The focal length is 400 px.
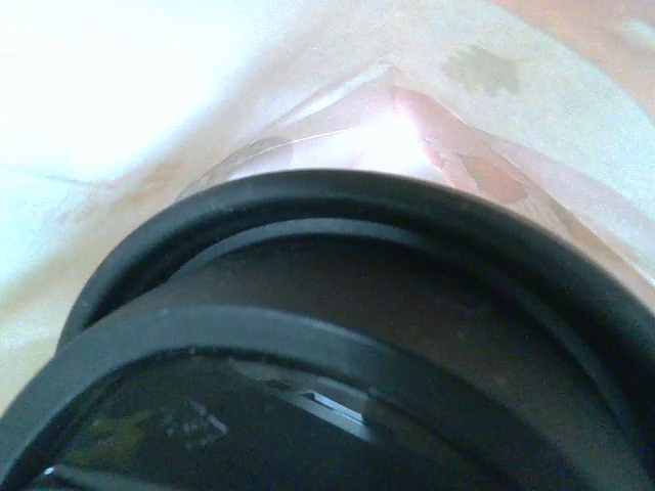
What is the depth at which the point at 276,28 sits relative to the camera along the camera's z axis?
8.69 inches

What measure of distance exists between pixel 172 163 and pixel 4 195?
81mm

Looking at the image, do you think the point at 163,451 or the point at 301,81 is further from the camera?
the point at 301,81

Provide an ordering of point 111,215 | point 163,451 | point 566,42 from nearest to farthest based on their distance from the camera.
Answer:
point 163,451 → point 111,215 → point 566,42

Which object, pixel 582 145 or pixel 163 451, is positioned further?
pixel 582 145

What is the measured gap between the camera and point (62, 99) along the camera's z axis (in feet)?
0.674

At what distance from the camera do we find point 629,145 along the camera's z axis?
0.670ft

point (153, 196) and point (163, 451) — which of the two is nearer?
point (163, 451)

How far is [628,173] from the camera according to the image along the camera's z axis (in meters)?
0.200

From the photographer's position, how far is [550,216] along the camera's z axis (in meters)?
0.198

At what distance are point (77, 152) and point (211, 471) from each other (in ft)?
0.644

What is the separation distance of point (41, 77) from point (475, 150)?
0.233 m

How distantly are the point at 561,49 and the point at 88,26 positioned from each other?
262mm

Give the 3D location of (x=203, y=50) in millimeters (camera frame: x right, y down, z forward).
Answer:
(-70, -104, 216)

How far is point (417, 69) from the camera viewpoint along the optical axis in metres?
0.216

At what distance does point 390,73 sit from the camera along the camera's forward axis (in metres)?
0.215

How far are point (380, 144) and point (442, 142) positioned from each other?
34 mm

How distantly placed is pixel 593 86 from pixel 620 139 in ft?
0.109

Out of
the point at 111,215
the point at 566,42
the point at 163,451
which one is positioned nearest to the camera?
the point at 163,451

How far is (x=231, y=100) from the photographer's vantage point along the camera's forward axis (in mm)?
207

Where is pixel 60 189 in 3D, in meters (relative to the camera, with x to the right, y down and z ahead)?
(-0.131, -0.025, 0.192)

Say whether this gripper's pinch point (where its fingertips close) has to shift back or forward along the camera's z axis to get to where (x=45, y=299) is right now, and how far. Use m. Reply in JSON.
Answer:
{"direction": "forward", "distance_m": 0.083}

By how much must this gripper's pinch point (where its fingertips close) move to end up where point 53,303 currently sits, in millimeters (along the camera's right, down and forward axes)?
(-124, -8, 83)

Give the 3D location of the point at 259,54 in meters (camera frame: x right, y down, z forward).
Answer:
(-0.039, -0.102, 0.215)

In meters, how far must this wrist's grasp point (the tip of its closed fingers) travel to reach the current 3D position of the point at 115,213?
0.149

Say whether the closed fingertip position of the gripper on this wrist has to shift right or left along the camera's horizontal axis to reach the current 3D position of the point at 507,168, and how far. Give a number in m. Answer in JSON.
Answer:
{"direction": "right", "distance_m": 0.091}

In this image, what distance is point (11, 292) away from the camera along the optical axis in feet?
0.582
